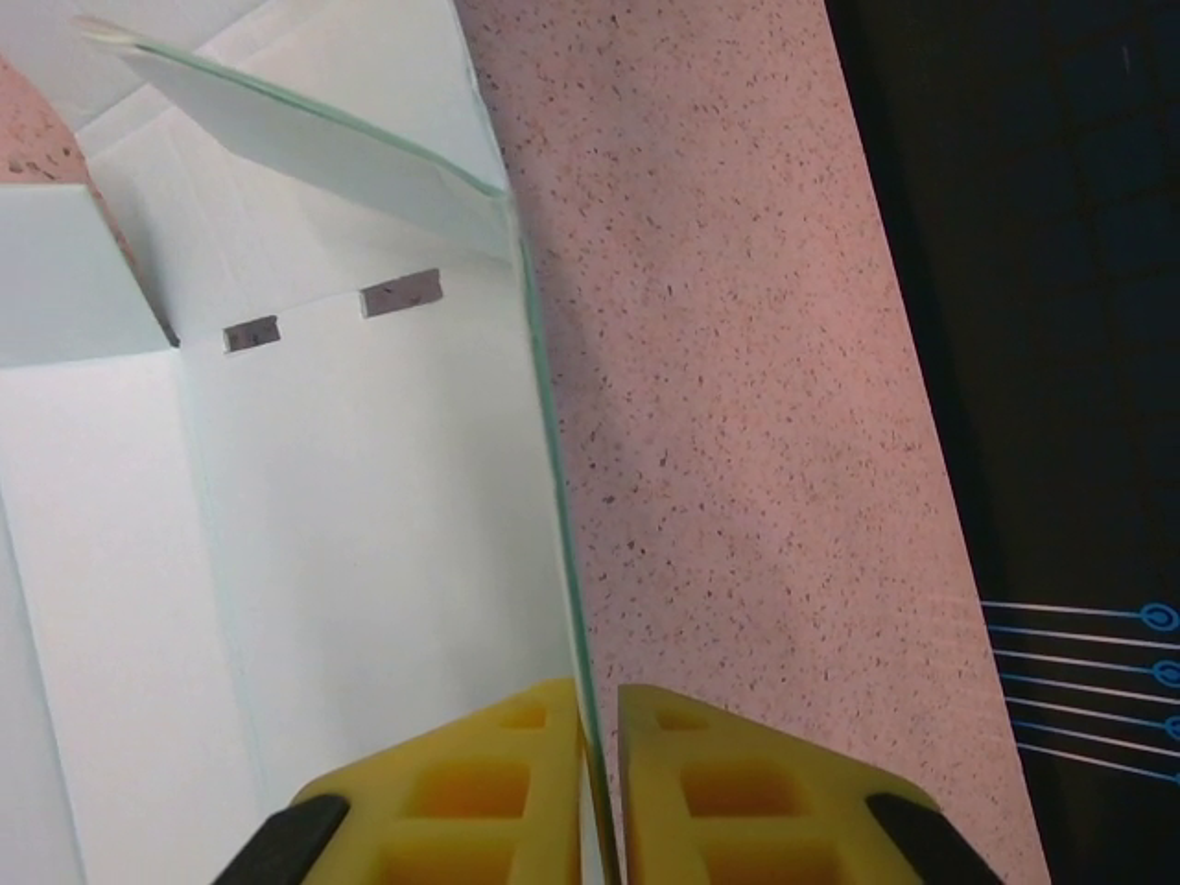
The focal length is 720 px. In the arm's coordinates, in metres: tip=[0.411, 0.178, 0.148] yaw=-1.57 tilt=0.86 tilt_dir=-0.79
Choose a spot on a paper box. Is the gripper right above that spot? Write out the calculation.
Paper box: at (284, 552)
Going straight down, the gripper lands at: (326, 629)
Offset right in the image ~ -0.007 m
Offset up in the image ~ 0.019 m
Image right, in the arm's axes = (cos(yaw), sin(yaw)) = (cos(-1.57), sin(-1.57)) = (0.001, -1.000)
Image up, in the arm's axes = (-sin(yaw), cos(yaw)) = (1.000, 0.001)
Move = offset right * image right + offset up * image up = -0.007 * (0.001, -1.000) + 0.019 * (1.000, 0.001) = (0.019, 0.007) m
Goal = tip + move = (0.411, 0.178) + (0.019, 0.007) = (0.430, 0.185) m
Length of the move = sqrt(0.019**2 + 0.007**2) = 0.02025 m
Lined up (within 0.02 m)? 0.02025 >= 0.02, so no
